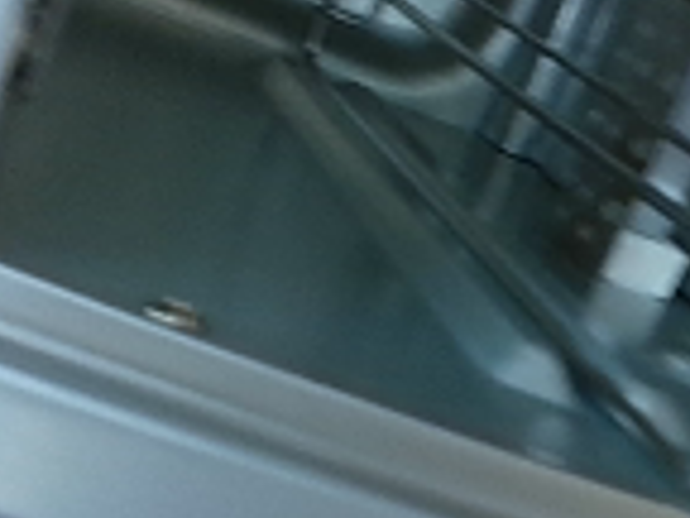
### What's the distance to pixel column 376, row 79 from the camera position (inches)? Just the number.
14.4

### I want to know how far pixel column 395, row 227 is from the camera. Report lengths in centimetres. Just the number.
24.6

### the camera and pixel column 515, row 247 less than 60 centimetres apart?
Yes

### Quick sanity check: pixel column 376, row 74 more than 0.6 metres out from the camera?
No

